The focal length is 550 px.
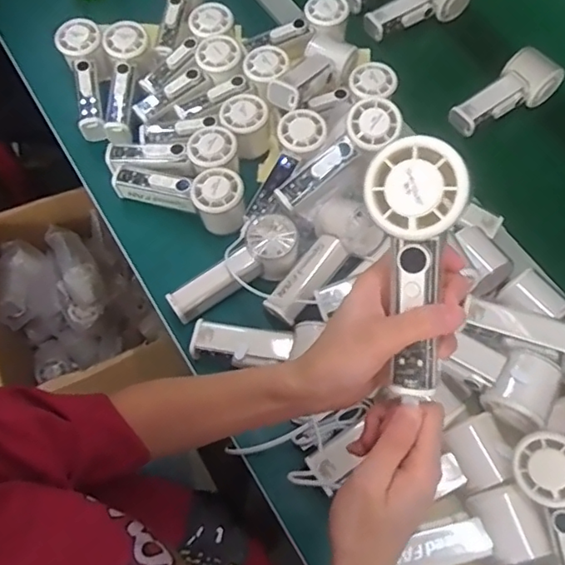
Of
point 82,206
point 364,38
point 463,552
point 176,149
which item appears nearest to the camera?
point 463,552

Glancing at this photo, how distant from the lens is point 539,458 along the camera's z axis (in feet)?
1.494

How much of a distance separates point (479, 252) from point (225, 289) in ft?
0.875

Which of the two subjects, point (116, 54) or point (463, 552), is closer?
point (463, 552)

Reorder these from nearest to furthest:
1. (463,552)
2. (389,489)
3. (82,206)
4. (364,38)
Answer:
1. (389,489)
2. (463,552)
3. (364,38)
4. (82,206)

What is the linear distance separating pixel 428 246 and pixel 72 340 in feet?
2.994

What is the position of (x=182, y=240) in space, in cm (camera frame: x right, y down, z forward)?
(-12.9, -5.4, 70.6)

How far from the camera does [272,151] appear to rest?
68.1 centimetres

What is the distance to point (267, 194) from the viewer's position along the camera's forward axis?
0.628 meters

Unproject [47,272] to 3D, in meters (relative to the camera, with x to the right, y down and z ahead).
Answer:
(-0.459, -0.019, 1.063)

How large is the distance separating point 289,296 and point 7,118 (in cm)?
75.2

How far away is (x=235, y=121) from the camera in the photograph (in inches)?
25.34

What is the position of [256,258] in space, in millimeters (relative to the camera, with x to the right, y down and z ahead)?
(-27, -25, 573)

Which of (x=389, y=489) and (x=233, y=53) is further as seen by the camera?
(x=233, y=53)

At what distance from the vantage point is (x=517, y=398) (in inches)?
19.39

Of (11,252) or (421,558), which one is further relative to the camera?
(11,252)

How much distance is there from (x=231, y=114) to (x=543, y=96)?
421mm

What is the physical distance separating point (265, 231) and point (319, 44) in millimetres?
303

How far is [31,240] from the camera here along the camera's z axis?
1.051 meters

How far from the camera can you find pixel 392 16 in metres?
0.774

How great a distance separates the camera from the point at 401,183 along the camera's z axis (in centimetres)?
31.0

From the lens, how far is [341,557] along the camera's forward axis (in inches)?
13.22

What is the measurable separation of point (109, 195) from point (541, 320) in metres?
0.501
